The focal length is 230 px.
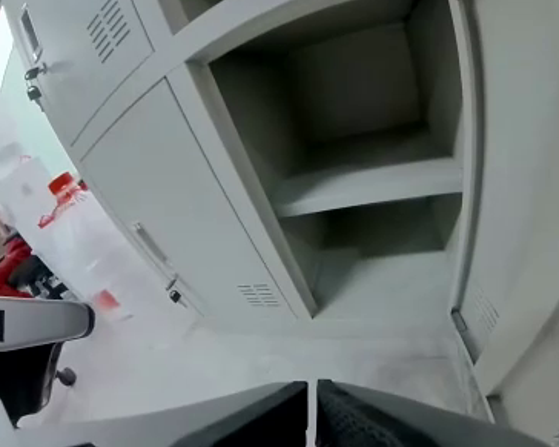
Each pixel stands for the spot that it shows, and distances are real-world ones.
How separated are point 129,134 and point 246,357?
0.47 meters

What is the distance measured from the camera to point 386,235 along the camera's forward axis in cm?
51.8

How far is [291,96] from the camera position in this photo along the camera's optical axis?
0.57 m

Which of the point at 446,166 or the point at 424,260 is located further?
the point at 424,260

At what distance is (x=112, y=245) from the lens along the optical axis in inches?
18.97

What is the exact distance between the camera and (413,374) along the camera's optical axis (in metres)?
0.29

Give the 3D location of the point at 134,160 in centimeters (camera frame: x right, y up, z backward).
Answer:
(-21.1, 9.6, -32.0)

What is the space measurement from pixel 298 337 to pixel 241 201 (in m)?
0.32

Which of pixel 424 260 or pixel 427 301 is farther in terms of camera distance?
pixel 424 260

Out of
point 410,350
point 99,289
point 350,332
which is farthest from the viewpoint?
point 99,289

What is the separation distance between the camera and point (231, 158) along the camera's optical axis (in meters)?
0.28

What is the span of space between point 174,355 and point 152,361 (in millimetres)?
93

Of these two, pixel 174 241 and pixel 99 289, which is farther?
pixel 99 289

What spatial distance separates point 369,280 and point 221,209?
30.8 centimetres

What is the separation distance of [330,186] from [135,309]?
547mm

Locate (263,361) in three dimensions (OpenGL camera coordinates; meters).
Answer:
(-0.041, -0.291, -0.440)

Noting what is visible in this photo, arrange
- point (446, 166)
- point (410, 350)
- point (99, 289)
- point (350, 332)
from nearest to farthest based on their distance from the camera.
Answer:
1. point (446, 166)
2. point (410, 350)
3. point (350, 332)
4. point (99, 289)

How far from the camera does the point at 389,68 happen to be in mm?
472

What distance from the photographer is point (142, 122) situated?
0.918ft

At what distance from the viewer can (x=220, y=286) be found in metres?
0.43

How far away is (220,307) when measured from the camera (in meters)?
0.48

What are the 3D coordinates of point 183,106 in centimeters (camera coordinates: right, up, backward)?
(-10.9, 13.3, -25.2)

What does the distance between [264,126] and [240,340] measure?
465mm
